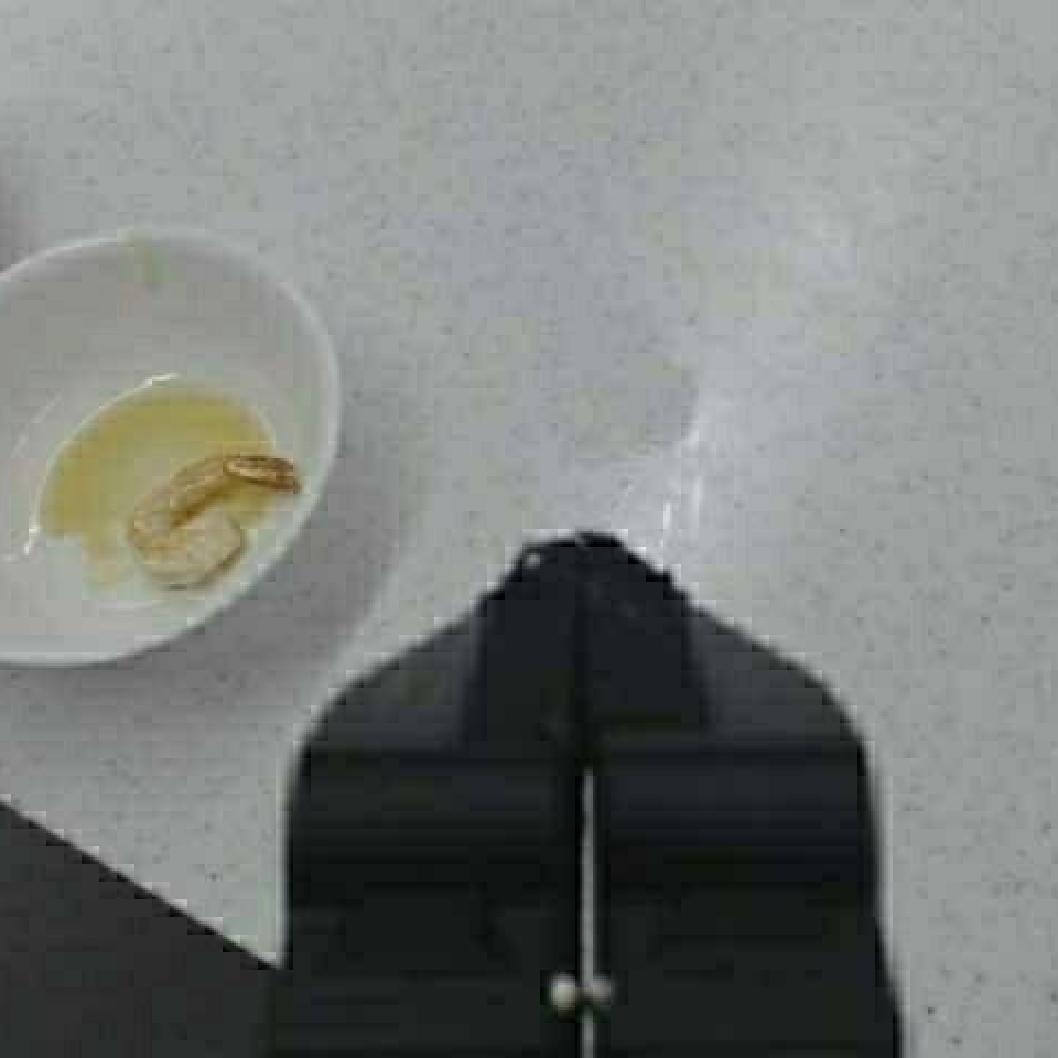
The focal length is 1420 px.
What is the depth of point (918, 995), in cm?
36.6
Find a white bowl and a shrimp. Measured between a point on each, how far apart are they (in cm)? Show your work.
White bowl: at (98, 318), depth ≈ 45.1 cm
Shrimp: at (181, 538), depth ≈ 42.8 cm
Offset across the image ≈ 7.8 cm
Depth offset = 45.1 − 42.8 = 2.3 cm
Total distance = √(offset across the image² + depth offset²) = √(7.8² + 2.3²) = 8.1 cm
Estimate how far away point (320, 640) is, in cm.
42.9
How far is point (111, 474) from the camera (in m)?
0.449
